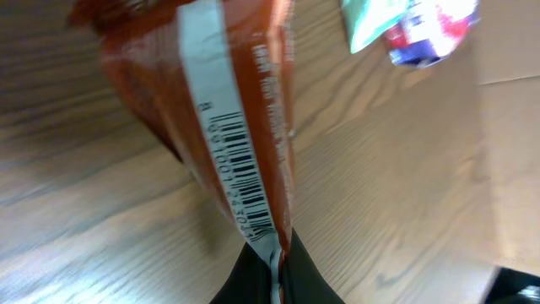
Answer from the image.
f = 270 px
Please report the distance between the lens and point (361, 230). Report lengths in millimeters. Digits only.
292
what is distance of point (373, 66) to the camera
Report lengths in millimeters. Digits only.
301
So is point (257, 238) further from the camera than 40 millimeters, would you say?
yes
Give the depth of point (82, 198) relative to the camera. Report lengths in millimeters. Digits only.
149
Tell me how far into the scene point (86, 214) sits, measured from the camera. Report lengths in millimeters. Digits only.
150
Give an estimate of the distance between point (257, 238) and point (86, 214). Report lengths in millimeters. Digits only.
120
